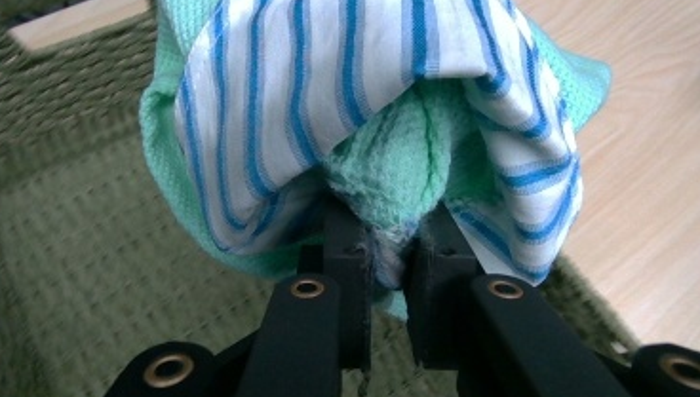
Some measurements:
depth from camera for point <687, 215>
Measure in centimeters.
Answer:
33.5 cm
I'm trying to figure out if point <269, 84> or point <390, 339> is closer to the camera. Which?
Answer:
Point <269, 84>
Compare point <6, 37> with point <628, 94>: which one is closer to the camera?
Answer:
Point <6, 37>
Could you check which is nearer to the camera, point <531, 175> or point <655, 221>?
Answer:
Point <531, 175>
